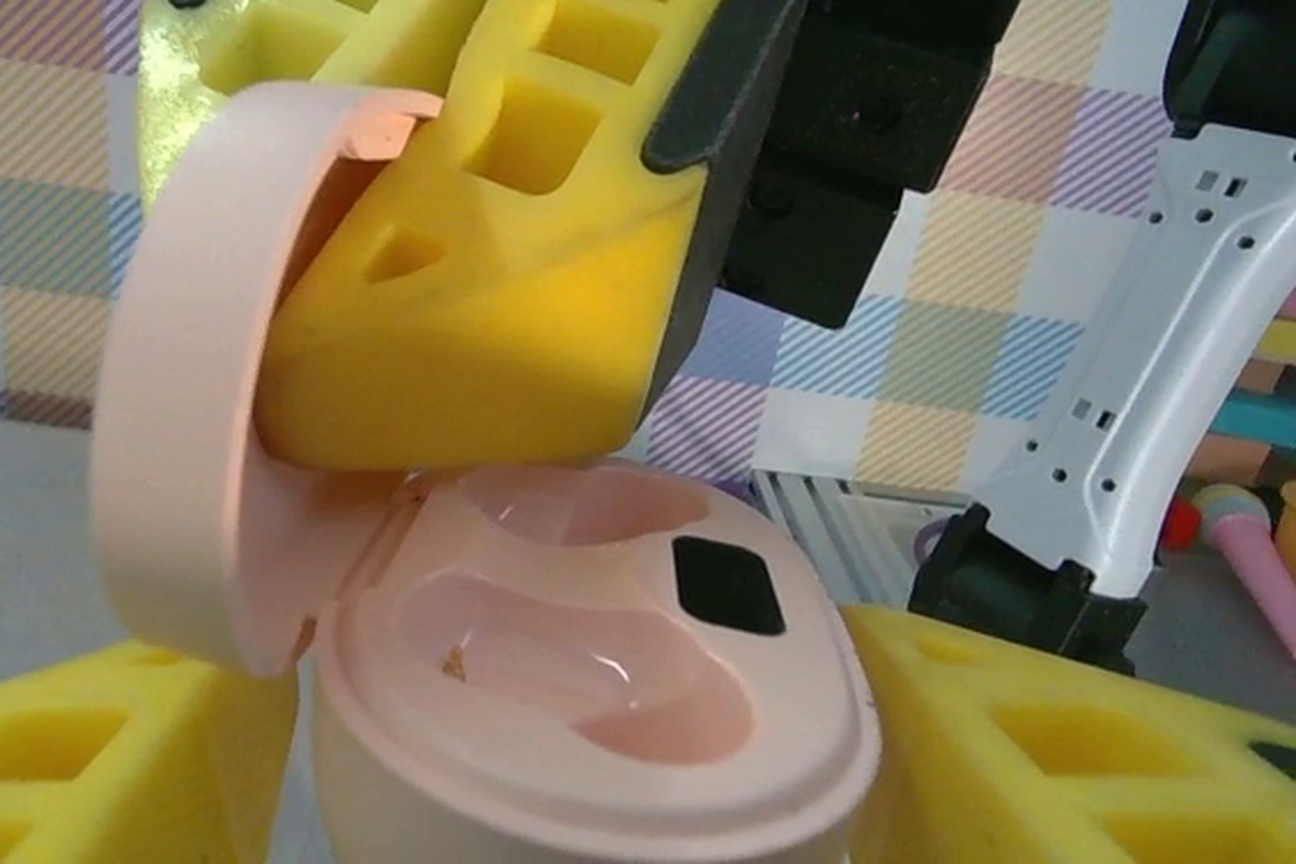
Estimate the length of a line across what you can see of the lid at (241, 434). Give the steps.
Real size ≈ 3.7 cm
Endpoints: (211, 659), (290, 83)
Size in pixels = √((290 − 211)² + (659 − 83)²) = 581 px
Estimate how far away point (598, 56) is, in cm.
8.2
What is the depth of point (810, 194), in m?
0.13
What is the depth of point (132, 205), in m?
0.68
